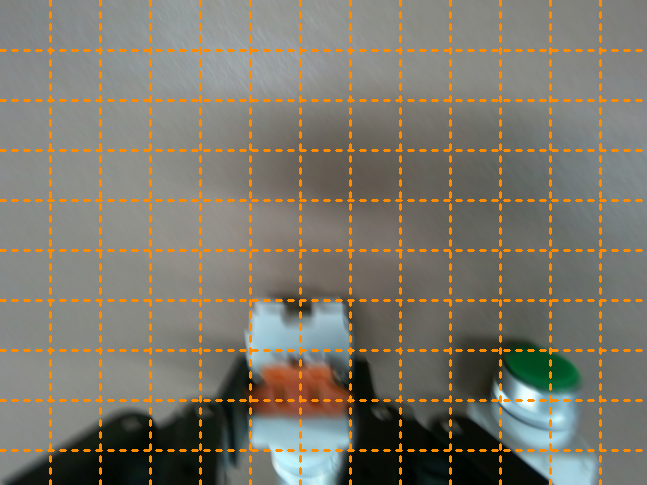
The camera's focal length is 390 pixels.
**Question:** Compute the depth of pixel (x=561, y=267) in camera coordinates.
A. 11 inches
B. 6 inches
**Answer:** B

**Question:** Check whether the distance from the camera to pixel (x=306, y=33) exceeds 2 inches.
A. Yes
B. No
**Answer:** A

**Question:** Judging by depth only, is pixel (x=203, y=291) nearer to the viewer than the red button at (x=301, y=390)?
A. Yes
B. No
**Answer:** B

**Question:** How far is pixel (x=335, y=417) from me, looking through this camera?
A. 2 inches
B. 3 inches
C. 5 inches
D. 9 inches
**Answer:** C

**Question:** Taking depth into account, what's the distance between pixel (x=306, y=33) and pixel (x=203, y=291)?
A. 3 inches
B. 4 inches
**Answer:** B

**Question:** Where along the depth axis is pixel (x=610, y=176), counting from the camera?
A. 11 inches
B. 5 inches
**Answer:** B

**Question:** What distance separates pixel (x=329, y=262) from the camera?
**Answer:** 6 inches.

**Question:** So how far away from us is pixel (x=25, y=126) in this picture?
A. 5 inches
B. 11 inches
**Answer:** A

